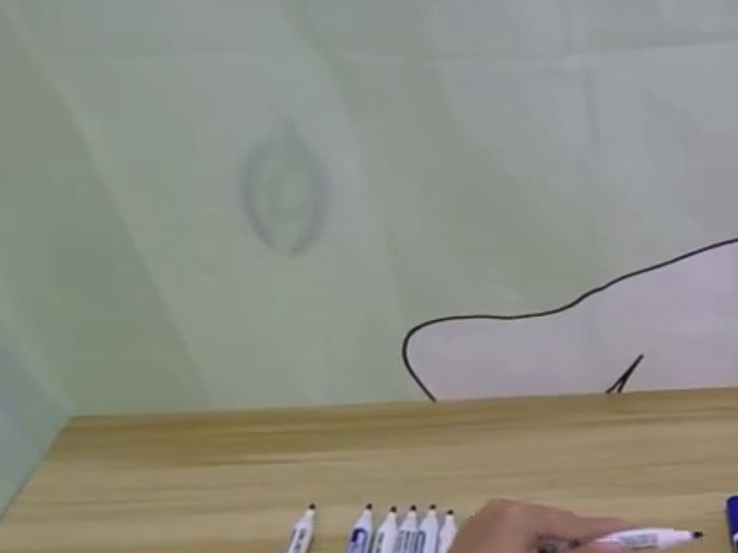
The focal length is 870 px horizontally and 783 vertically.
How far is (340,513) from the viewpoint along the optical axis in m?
0.664

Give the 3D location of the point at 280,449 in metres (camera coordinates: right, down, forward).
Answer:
(-0.072, 0.160, 0.748)

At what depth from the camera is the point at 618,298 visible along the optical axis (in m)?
0.673

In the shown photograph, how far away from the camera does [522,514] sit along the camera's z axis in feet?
1.595

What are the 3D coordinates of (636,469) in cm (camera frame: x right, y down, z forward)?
(20.5, 16.5, 64.2)

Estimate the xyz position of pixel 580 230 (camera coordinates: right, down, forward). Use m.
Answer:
(0.155, -0.039, 0.636)

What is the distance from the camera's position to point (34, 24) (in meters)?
0.638

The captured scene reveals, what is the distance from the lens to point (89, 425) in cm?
81.6

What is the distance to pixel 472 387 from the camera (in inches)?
29.85

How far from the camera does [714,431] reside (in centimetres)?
66.3

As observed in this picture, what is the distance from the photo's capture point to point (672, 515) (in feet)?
1.942

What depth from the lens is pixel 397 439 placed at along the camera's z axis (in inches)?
28.79
